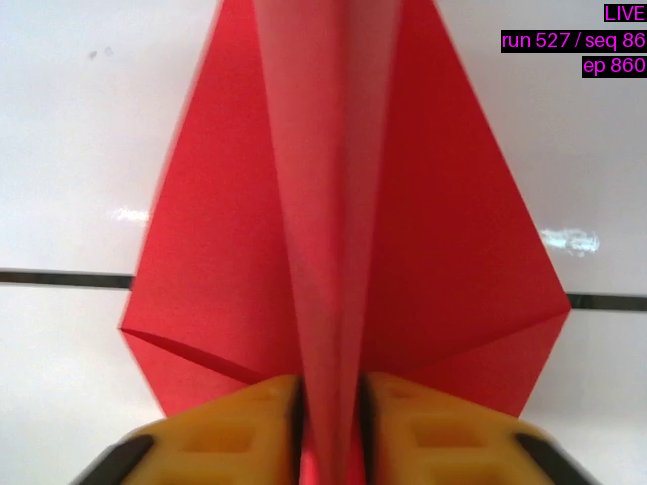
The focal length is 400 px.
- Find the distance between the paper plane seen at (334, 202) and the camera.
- Along the camera's viewing axis, the paper plane seen at (334, 202) is 0.083 m out.
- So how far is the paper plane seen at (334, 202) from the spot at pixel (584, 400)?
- From the paper plane seen at (334, 202) to the spot at pixel (584, 400) it is 0.077 m.
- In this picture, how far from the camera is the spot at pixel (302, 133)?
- The distance between the lens and the spot at pixel (302, 133) is 0.084 m.
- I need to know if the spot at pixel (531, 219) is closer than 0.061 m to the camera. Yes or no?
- no
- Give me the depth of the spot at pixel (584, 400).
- Looking through the camera, the spot at pixel (584, 400) is about 0.095 m away.
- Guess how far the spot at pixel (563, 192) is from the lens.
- The camera is separated from the spot at pixel (563, 192) by 0.090 m.
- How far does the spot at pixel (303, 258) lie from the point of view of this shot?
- From the lens, the spot at pixel (303, 258) is about 0.087 m away.
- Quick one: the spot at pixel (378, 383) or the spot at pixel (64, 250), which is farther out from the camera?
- Given the spot at pixel (64, 250) and the spot at pixel (378, 383), the farther one from the lens is the spot at pixel (64, 250).
